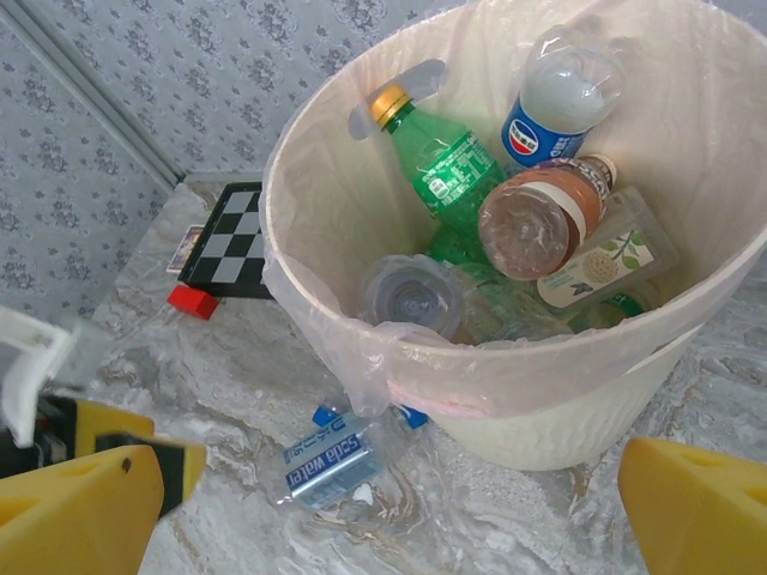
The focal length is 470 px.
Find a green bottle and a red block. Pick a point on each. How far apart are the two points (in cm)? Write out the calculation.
Green bottle: pixel (451, 170), depth ≈ 32.2 cm
Red block: pixel (189, 300), depth ≈ 63.6 cm
Offset across the image ≈ 32.6 cm
Depth offset = 63.6 − 32.2 = 31.4 cm
Straight-line distance = √(offset across the image² + depth offset²) = √(32.6² + 31.4²) = 45.3 cm
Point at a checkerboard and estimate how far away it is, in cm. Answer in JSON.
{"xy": [224, 266], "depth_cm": 63.3}
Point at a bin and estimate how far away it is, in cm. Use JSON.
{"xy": [547, 404], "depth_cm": 19.2}
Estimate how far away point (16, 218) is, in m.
0.672
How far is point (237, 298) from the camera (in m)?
0.650
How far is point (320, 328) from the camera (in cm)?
20.8
